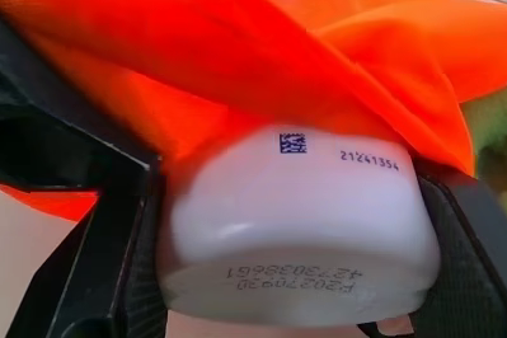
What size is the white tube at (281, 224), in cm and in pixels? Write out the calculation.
Physical span ≈ 4.0 cm
Edge pixels: (165, 217), (435, 235)
Span in the image = √((435 - 165)² + (235 - 217)²) = 271 px
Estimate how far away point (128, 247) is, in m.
0.067
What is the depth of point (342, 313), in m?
0.081
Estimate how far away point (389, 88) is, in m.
0.084
